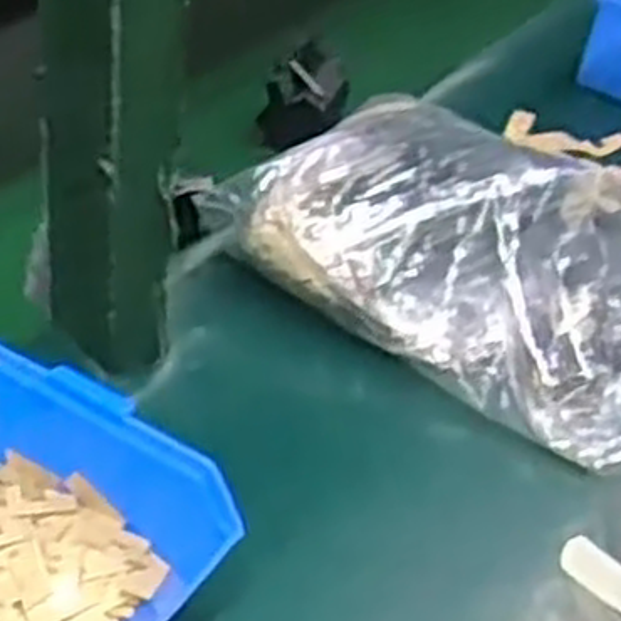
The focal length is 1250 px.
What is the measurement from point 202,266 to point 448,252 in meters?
0.133

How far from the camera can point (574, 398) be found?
63.2 centimetres

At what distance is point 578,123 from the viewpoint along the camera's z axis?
871mm

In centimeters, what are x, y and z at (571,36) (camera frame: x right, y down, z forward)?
(17.1, -17.9, 89.0)

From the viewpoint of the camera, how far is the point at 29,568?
0.486 m

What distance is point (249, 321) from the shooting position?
659mm

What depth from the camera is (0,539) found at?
49.6 centimetres

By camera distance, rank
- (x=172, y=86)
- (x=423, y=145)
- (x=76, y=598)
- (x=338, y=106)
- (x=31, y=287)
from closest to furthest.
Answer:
1. (x=76, y=598)
2. (x=172, y=86)
3. (x=31, y=287)
4. (x=423, y=145)
5. (x=338, y=106)

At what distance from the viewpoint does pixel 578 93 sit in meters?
0.891

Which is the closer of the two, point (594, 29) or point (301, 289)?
point (301, 289)

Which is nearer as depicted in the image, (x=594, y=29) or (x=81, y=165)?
(x=81, y=165)

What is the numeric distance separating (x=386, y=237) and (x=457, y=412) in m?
0.093

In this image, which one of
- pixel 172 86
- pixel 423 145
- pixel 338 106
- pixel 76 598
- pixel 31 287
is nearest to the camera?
pixel 76 598

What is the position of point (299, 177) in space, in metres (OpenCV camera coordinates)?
(-0.007, -0.067, 0.657)

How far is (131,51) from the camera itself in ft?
1.632

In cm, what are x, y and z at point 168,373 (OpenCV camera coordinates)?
(-6.9, 3.0, 60.6)

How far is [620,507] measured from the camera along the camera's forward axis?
601 millimetres

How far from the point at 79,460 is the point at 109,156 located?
0.126 metres

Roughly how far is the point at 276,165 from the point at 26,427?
21.5 cm

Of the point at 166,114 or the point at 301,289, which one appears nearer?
the point at 166,114

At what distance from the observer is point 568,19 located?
89.0 cm

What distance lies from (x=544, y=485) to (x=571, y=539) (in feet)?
0.116
